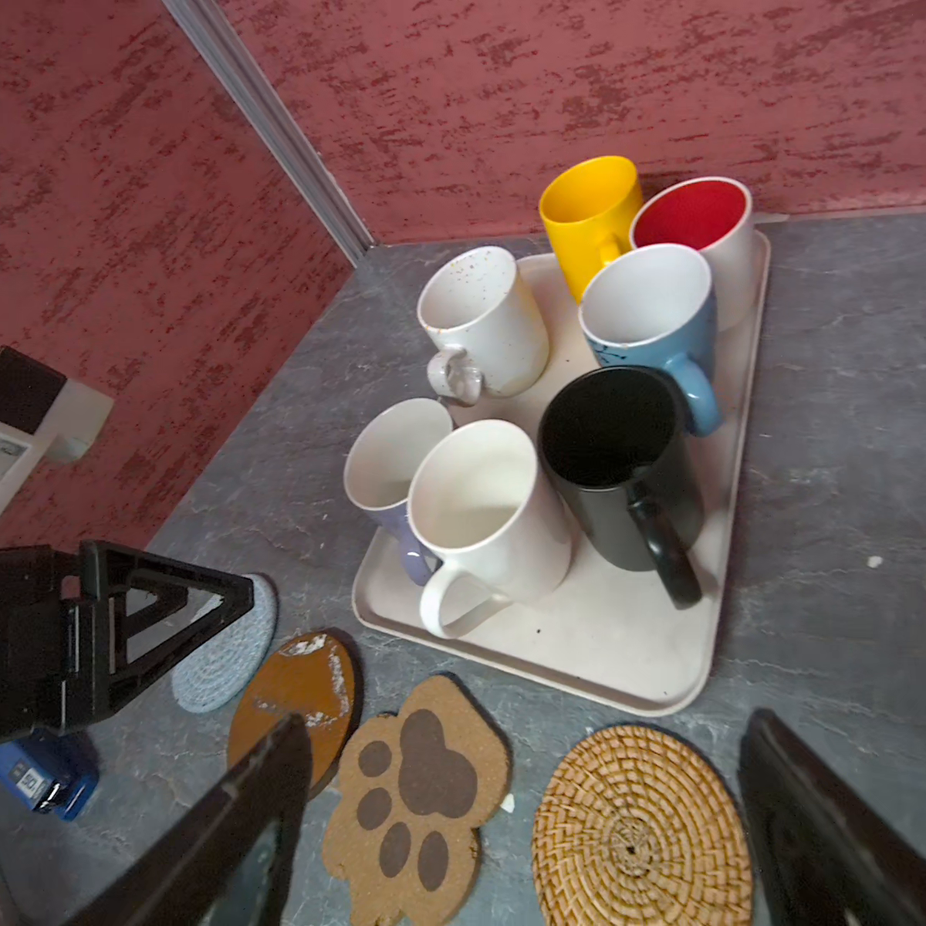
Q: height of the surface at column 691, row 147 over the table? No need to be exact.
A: about 6cm
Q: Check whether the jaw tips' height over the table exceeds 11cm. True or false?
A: true
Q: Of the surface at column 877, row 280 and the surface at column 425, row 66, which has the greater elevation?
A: the surface at column 425, row 66
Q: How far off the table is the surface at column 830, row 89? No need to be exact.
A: about 8cm
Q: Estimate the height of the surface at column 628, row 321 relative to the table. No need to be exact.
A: about 7cm
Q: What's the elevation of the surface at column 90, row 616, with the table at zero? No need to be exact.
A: about 20cm
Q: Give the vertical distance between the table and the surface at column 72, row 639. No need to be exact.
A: about 20cm
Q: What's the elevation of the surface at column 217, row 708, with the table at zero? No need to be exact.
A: about 0cm
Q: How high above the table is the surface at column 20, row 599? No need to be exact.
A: about 22cm
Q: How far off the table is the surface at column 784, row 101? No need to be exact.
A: about 8cm
